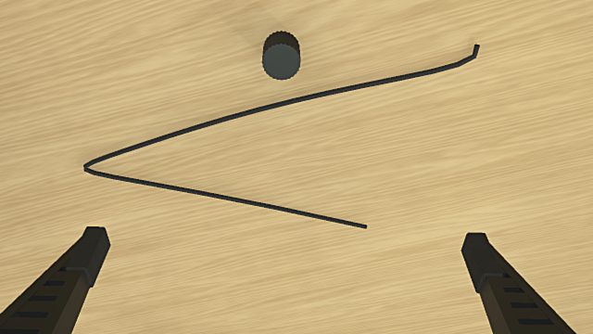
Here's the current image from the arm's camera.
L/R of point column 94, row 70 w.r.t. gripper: left
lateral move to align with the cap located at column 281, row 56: 6 millimeters left
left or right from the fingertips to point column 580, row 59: right
